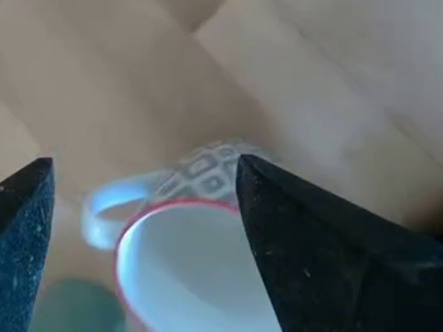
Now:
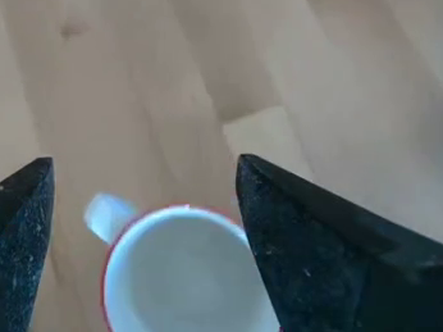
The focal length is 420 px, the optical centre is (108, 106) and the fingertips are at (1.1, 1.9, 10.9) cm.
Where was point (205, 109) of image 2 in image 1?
[169, 26]
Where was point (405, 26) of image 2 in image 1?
out of view
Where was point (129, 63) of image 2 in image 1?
[67, 12]
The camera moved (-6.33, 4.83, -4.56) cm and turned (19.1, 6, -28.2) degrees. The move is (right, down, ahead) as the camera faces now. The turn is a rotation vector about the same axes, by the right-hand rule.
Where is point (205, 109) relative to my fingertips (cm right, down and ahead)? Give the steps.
Same point in image 1: (169, 26)
Lens distortion: small
With the camera's turn undone = (169, 26) rotated by (-19.1, -6, 28.2) degrees = (122, 189)
Parallax in x = 122 - 205 = -83 px
Pixels from centre = 122 - 108 = 14 px
Depth = (focal length × move right - pixels from centre × move ahead) / parallax = (420 × (-6.33) - 14 × (-4.56)) / (-83) = (-2658.6 - (-63.84)) / (-83) = -2594.76 / (-83) = 31.3 cm
Right of the camera = (x - centre x) × depth / focal length = (205 - 108) × 31.3 / 420 = 7.2 cm
Down from the camera = (y - centre y) × depth / focal length = (109 - 106) × 31.3 / 420 = 0.2 cm
Offset = (right, down, depth) - fingertips = (7.2, 0.2, 31.3) - (1.1, 1.9, 10.9) = (6.1, -1.7, 20.4) cm
Between the fingers? no
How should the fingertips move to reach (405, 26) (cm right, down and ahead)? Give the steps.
Same point in image 1: out of view, so can't triangulate
Estimated depth ≈ 28.2 cm
Right of the camera ≈ 20.2 cm
Down from the camera ≈ -5.4 cm
Offset = (right, down, depth) - fingertips = (20.2, -5.4, 28.2) - (1.1, 1.9, 10.9) = (19.1, -7.3, 17.3) cm
Between the fingers? no
